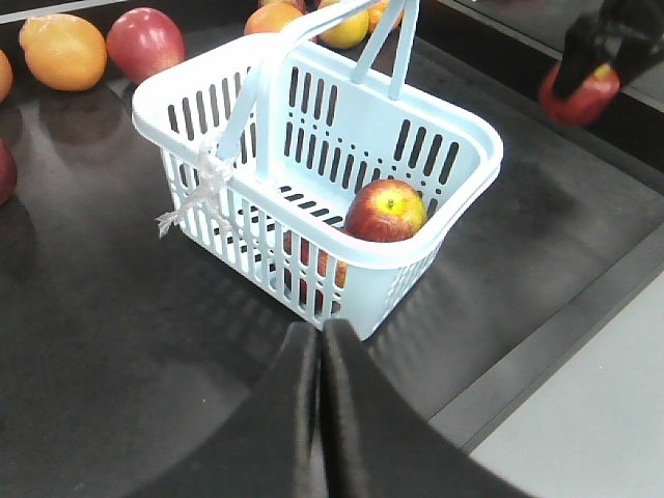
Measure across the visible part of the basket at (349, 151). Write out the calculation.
Actual span: about 24.8 cm
Edges: (199, 243), (437, 98)
Span in pixels = sqrt((437 - 199)^2 + (243 - 98)^2) = 279 px
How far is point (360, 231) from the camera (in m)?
0.45
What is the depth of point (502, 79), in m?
0.78
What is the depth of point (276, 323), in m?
0.45
